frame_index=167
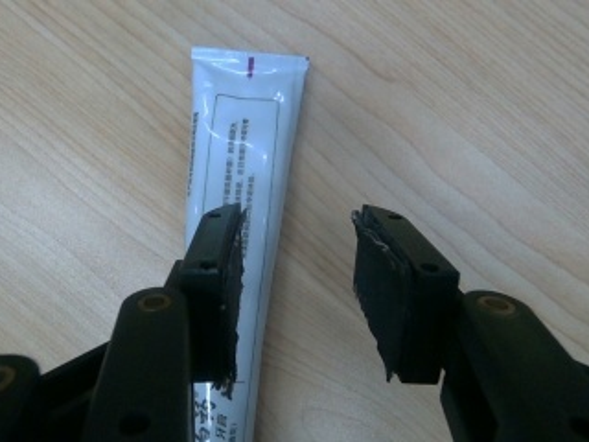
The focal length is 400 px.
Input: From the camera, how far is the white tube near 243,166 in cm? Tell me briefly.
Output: 14.6 centimeters or so.
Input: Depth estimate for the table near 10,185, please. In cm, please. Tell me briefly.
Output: The table near 10,185 sits about 15.2 centimeters away.
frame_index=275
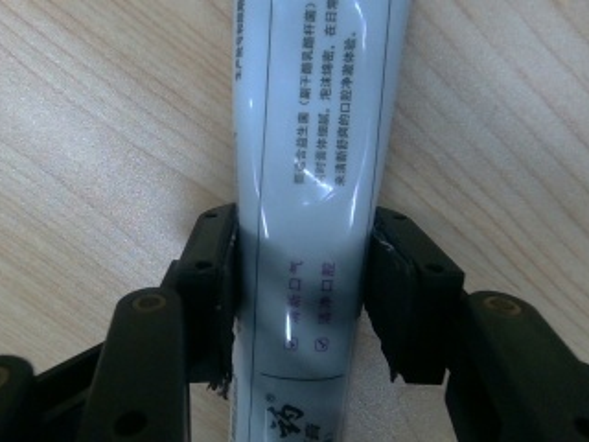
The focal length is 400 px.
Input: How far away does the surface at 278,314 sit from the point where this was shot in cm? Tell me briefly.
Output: Estimated at 8.1 centimeters.
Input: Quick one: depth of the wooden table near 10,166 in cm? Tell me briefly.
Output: It's roughly 9.8 centimeters from the lens.
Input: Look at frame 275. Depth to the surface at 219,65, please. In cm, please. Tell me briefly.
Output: 9.7 centimeters, roughly.
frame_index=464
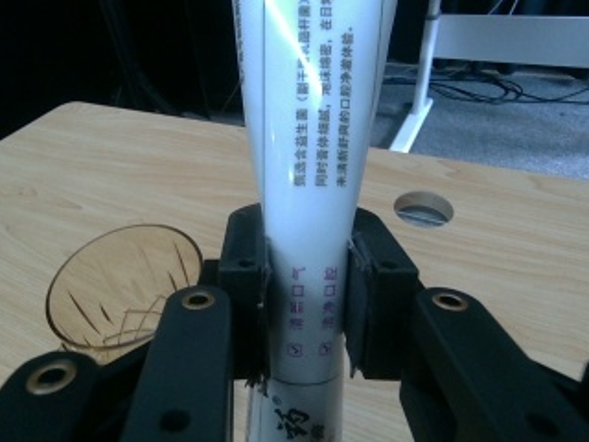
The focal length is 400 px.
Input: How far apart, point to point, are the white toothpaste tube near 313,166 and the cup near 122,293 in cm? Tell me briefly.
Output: Estimated: 19.2 centimeters.
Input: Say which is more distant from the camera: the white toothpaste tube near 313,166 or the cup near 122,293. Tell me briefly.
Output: My answer is the cup.
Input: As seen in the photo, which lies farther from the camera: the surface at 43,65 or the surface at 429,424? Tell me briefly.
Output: The more distant is the surface at 43,65.
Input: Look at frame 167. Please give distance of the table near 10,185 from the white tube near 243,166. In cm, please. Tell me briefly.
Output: It comes to 9.7 centimeters.
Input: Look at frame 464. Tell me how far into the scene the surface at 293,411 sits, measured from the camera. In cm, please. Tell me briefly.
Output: Looks like 9.4 centimeters.
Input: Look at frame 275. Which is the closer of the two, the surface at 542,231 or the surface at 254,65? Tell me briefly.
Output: The surface at 254,65.
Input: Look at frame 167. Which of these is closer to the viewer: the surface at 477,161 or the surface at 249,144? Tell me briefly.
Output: The surface at 249,144, by the look of it.
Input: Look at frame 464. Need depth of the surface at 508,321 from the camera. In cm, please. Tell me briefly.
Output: Looks like 27.8 centimeters.
